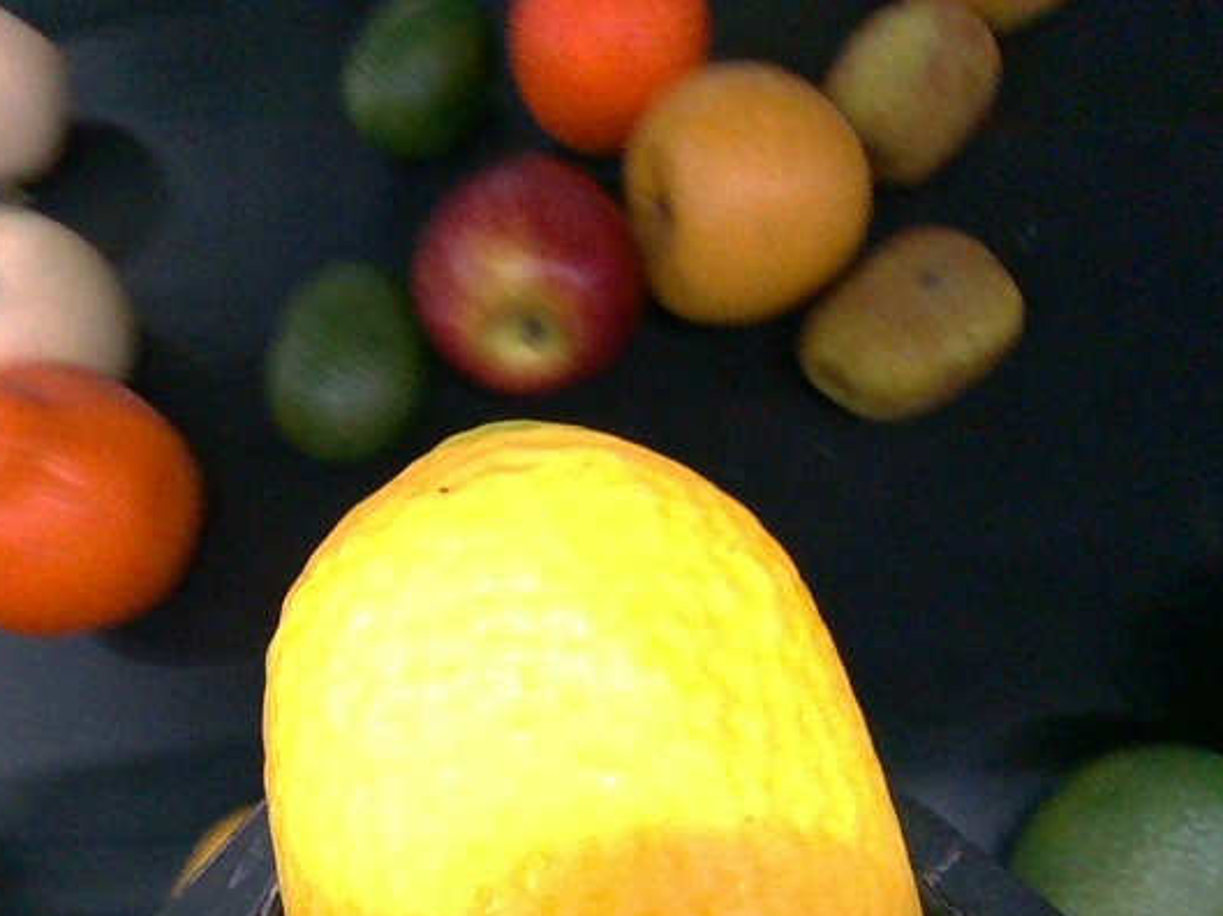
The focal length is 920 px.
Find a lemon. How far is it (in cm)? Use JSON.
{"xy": [593, 866], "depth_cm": 6.3}
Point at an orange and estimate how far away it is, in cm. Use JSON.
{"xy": [49, 498], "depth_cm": 28.4}
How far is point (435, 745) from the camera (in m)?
0.07
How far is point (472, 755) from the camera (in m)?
0.07
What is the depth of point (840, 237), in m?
0.29
